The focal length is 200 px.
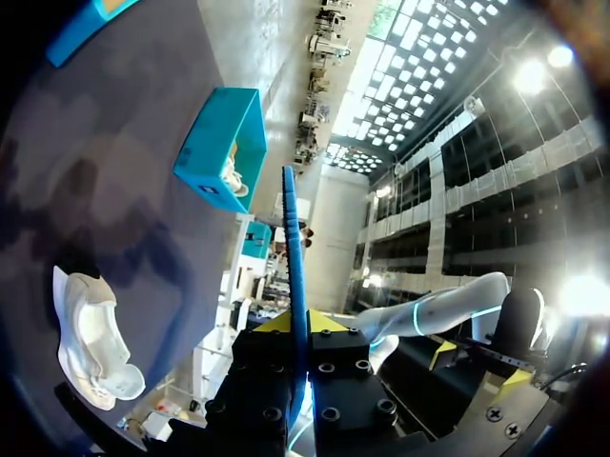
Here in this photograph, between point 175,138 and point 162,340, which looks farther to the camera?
point 162,340

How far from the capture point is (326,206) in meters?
8.038

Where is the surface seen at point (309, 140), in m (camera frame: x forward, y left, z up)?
(7.803, -0.248, 3.871)

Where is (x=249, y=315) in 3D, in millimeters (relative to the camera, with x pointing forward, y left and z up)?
(3915, 1145, -1751)

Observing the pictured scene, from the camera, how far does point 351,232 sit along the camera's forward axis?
8.075m

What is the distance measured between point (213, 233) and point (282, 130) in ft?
18.432

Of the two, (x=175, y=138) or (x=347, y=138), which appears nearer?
(x=175, y=138)

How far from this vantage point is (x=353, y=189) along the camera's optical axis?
8221 mm

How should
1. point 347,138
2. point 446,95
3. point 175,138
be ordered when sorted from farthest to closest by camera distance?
1. point 347,138
2. point 446,95
3. point 175,138

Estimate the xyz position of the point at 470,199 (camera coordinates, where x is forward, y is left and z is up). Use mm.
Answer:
(4278, -4818, 970)

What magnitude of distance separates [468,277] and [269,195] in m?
6.299

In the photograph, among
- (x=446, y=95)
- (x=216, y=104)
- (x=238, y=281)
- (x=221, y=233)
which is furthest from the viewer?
(x=446, y=95)

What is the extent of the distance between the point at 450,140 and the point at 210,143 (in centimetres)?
756.3

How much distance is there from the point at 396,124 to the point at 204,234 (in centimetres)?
869.0

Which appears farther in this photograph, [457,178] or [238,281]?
[457,178]

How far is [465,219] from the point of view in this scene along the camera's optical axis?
4582 millimetres

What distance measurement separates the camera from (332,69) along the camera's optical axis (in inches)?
208.96

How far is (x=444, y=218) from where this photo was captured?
5.124 metres

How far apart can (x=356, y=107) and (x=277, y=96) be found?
4170 millimetres

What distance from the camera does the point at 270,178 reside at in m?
5.687

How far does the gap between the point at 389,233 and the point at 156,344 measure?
25.806 ft

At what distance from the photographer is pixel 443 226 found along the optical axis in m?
5.096

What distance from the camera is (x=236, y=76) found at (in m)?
1.939
